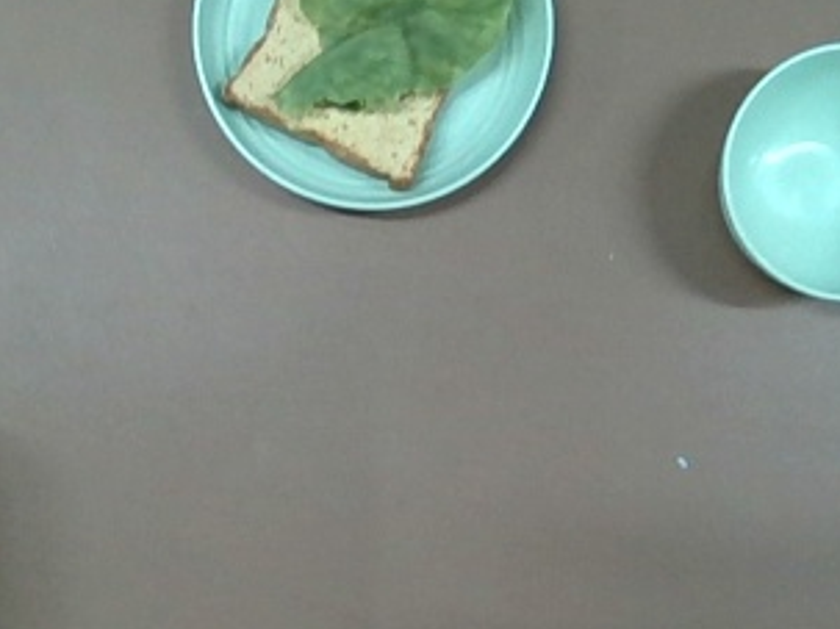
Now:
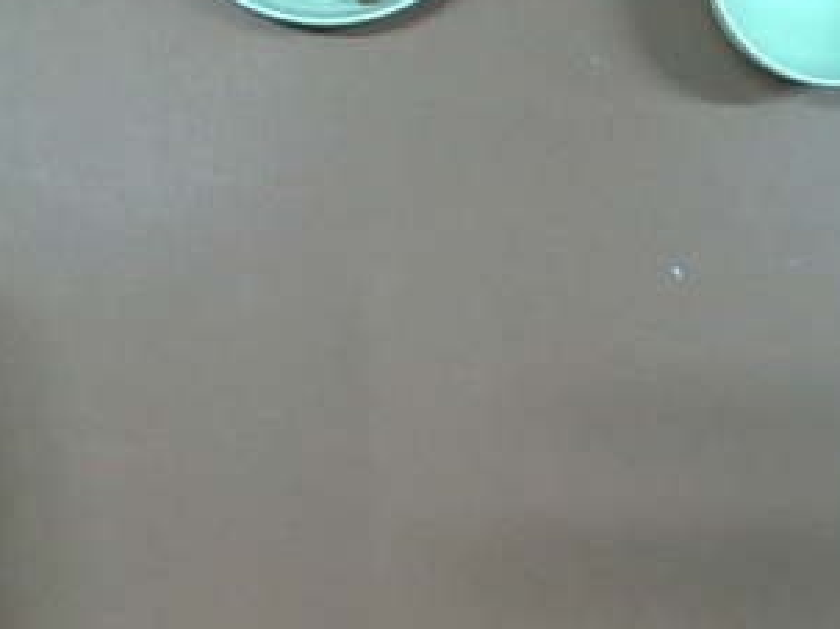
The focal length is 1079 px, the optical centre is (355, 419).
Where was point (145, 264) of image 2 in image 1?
[166, 421]
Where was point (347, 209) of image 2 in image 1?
[367, 381]
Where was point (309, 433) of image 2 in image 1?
[314, 598]
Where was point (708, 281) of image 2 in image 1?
[712, 473]
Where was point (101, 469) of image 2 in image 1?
[103, 620]
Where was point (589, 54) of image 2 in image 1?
[606, 251]
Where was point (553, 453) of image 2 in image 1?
out of view
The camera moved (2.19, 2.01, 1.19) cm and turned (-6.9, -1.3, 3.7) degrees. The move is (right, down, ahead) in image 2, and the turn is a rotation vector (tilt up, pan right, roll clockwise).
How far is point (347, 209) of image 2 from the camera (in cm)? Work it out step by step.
Match in image 1: (367, 381)
Lens distortion: small
With the camera's turn undone = (367, 381) rotated by (6.9, 1.3, -3.7) degrees = (385, 248)
Shift in y = 248 - 209 = 39 px
Pixels from centre = 248 - 419 = -171 px
Depth = (focal length · move down - pixels from centre · move ahead) / shift = (1079 · 2.01 - (-171) · 1.19) / 39 = (2168.79 - (-203.49)) / 39 = 2372.28 / 39 = 60.8 cm
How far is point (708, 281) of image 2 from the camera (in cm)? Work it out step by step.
Match in image 1: (712, 473)
Lens distortion: small
With the camera's turn undone = (712, 473) rotated by (6.9, 1.3, -3.7) degrees = (739, 319)
Shift in y = 319 - 281 = 38 px
Pixels from centre = 319 - 419 = -100 px
Depth = (focal length · move down - pixels from centre · move ahead) / shift = (1079 · 2.01 - (-100) · 1.19) / 38 = (2168.79 - (-119)) / 38 = 2287.79 / 38 = 60.2 cm
